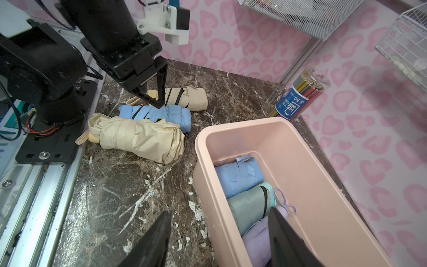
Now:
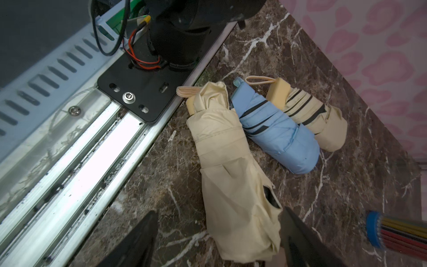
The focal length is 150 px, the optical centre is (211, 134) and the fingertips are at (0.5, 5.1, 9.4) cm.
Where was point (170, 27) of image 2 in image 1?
[49, 103]
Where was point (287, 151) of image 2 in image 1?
[169, 121]
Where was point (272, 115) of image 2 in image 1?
[149, 111]
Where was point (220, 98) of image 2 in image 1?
[102, 118]
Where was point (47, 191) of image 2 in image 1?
[11, 239]
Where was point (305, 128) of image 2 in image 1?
[175, 106]
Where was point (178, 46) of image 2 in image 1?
[61, 111]
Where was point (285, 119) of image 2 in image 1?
[158, 109]
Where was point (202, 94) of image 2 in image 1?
[92, 125]
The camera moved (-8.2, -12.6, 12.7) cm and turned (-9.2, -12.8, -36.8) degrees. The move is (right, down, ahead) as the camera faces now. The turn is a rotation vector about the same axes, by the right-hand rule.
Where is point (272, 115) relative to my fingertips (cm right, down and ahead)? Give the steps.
Same point in image 1: (149, 111)
Lens distortion: small
Without the rotation = (149, 111) rotated by (9.2, 12.8, 36.8) degrees = (214, 66)
Parallax in x = 214 - 272 = -58 px
Pixels from centre = 214 - 211 = 3 px
Depth = (focal length * move right - pixels from centre * move ahead) / parallax = (150 * (-8.2) - 3 * 12.7) / (-58) = (-1230 - 38.1) / (-58) = -1268.1 / (-58) = 21.9 cm
Right of the camera ≈ 8.9 cm
Down from the camera ≈ -2.6 cm
From the fingertips = (right, down, depth) - fingertips = (8.9, -2.6, 21.9) - (0.5, 5.1, 9.4) = (8.4, -7.7, 12.5) cm
Is that point where the fingertips would close? no
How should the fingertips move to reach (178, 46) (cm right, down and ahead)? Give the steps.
Same point in image 1: (61, 111)
Lens distortion: small, but non-square pixels can throw off triangulation
Depth ≈ 16.0 cm
Right of the camera ≈ -3.6 cm
Down from the camera ≈ -8.7 cm
From the fingertips = (right, down, depth) - fingertips = (-3.6, -8.7, 16.0) - (0.5, 5.1, 9.4) = (-4.1, -13.8, 6.6) cm
Is that point where the fingertips would close? no
